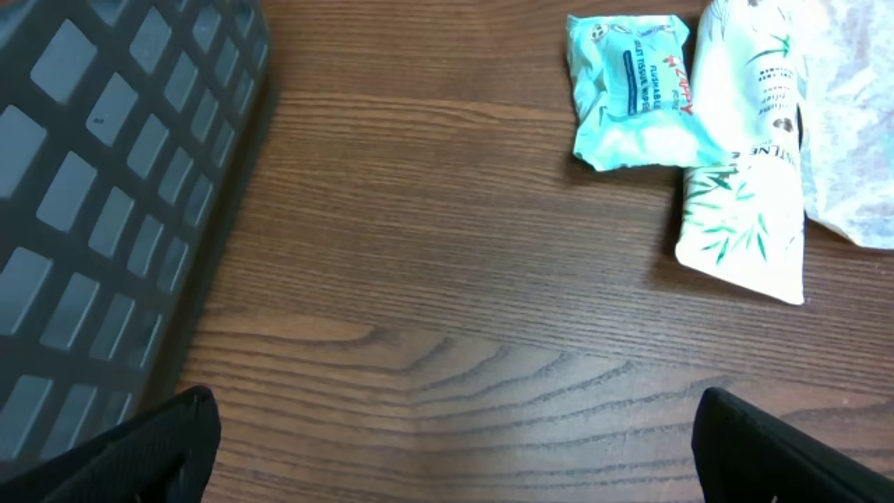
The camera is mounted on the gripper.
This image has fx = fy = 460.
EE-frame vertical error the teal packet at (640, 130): 0.023 metres up
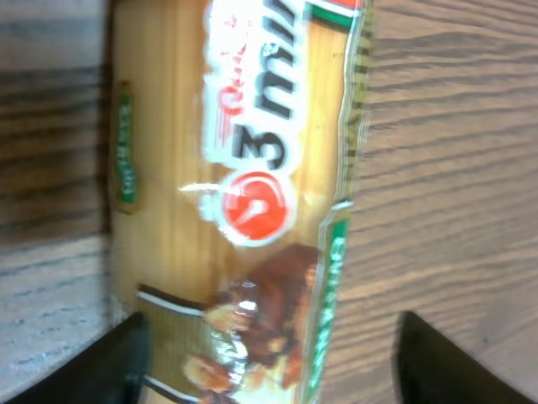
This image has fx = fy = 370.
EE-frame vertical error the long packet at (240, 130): 0.051 metres up
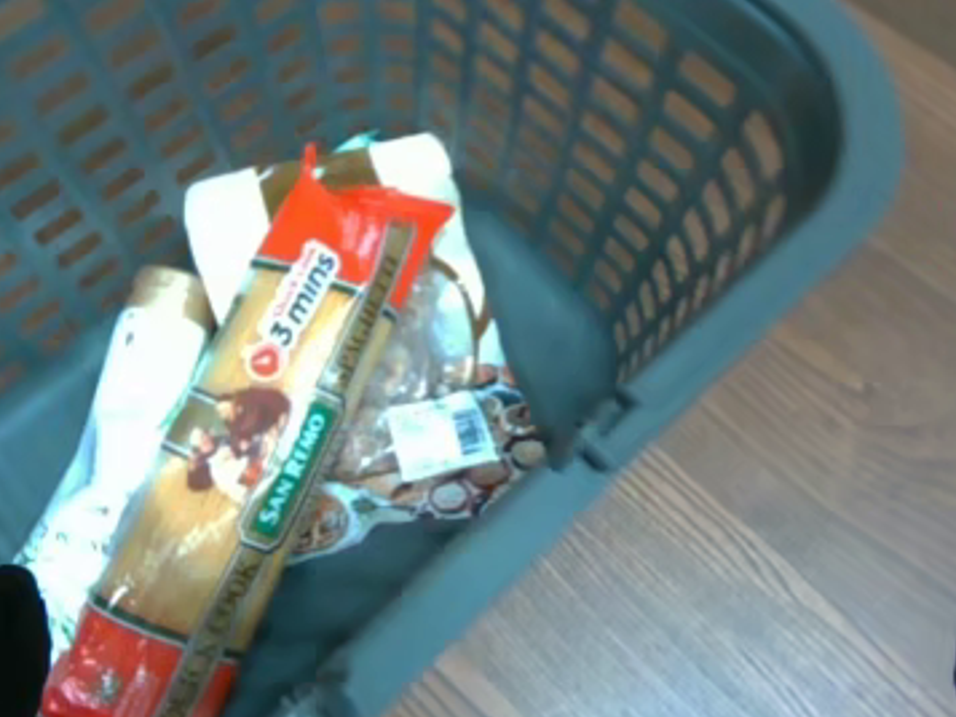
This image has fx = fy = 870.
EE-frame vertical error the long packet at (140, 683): 0.245 metres down
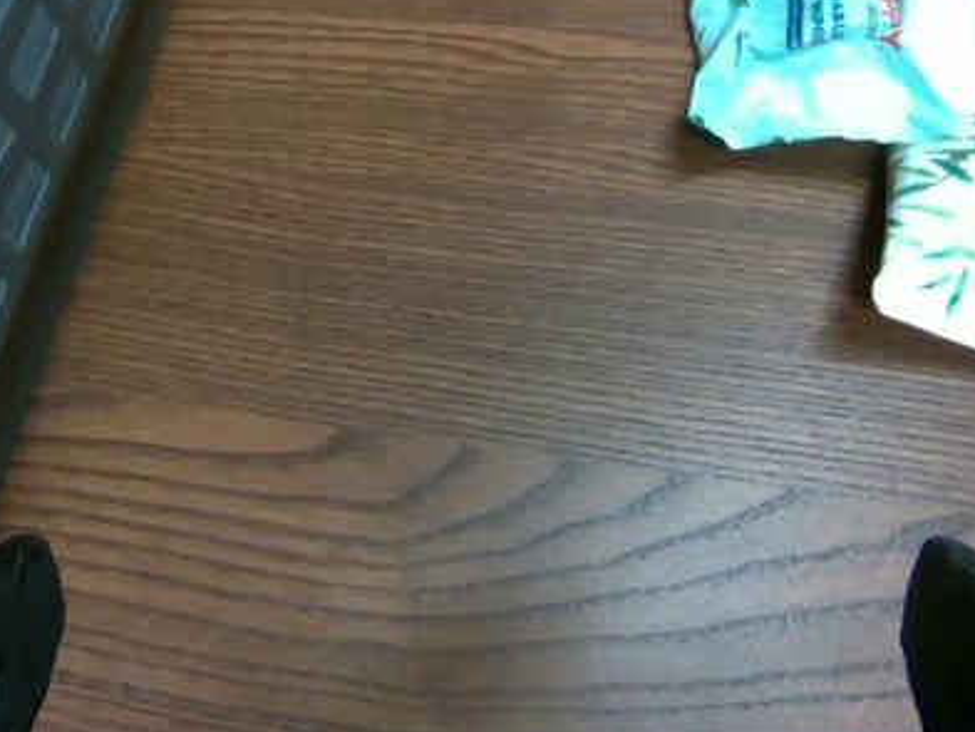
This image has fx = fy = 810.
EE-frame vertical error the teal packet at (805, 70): 0.026 metres up
